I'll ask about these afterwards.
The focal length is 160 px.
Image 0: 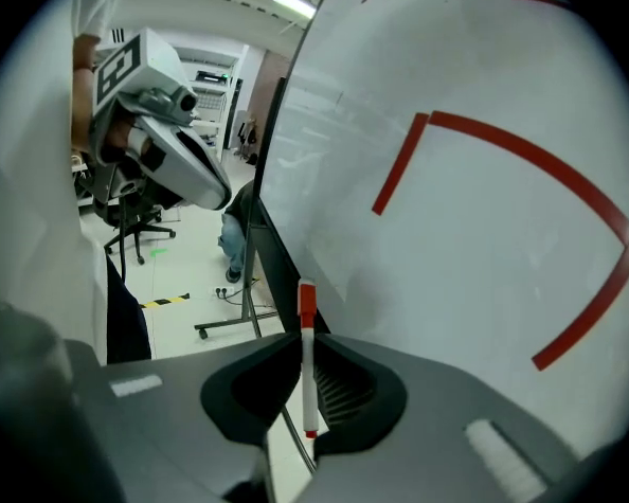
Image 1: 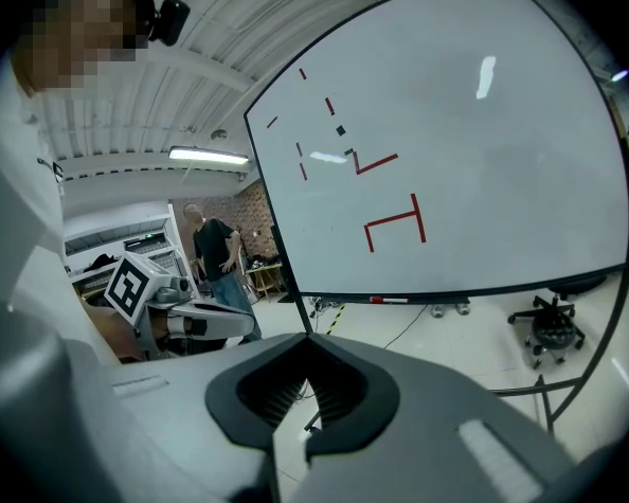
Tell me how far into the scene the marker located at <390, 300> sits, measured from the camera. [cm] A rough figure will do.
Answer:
approx. 42 cm
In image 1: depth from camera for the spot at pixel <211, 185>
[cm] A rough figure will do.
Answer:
approx. 295 cm
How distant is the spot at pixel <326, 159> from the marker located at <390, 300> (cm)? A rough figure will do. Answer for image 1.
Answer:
approx. 46 cm
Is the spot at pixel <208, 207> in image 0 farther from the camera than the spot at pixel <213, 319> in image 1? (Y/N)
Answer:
N
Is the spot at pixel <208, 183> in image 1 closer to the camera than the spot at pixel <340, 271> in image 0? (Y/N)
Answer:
N
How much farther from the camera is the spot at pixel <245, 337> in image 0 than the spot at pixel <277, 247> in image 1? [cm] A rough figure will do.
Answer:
11 cm
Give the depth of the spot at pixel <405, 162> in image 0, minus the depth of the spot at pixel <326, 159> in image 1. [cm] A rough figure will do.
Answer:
-36 cm
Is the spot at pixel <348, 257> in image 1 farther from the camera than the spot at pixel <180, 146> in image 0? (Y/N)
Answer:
Y
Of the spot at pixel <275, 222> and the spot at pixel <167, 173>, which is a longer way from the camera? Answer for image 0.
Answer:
the spot at pixel <275, 222>
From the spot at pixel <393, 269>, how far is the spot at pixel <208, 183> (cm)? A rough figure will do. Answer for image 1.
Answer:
approx. 380 cm
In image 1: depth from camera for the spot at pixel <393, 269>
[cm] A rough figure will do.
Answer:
approx. 43 cm
